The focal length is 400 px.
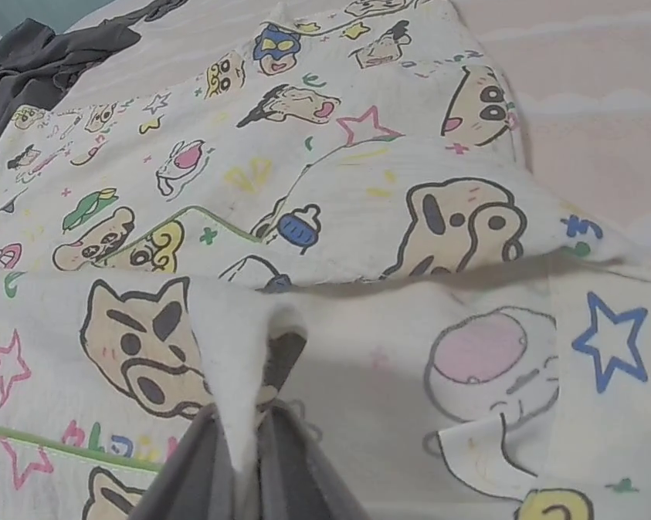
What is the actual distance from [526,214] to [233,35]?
1.196 ft

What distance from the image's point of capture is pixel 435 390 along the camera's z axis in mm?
113

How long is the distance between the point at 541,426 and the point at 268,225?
12.3cm

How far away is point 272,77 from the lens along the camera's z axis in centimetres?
25.3

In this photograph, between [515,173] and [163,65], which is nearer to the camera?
[515,173]

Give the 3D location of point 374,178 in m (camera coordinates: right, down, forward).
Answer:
(0.018, -0.029, 0.143)

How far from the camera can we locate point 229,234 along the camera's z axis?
164 mm

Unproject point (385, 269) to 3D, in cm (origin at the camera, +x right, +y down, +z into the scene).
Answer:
(1.9, 0.3, 13.0)

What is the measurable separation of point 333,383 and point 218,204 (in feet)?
0.335

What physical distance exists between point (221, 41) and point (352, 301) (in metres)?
0.347

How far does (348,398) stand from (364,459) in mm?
19

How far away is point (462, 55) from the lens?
193mm

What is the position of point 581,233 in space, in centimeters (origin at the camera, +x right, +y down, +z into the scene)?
(7.1, -0.5, 10.3)

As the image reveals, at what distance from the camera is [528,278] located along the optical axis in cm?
12.3

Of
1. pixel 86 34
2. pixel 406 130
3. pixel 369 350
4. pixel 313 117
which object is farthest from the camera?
pixel 86 34

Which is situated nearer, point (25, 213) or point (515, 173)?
point (515, 173)

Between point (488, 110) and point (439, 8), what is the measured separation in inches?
4.63

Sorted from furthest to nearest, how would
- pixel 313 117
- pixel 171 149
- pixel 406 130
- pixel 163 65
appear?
pixel 163 65, pixel 171 149, pixel 313 117, pixel 406 130

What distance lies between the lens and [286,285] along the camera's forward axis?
0.468ft

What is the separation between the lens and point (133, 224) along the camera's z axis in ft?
0.660

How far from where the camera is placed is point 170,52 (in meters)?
0.405

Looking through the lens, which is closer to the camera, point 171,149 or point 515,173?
point 515,173

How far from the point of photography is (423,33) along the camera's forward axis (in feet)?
0.709
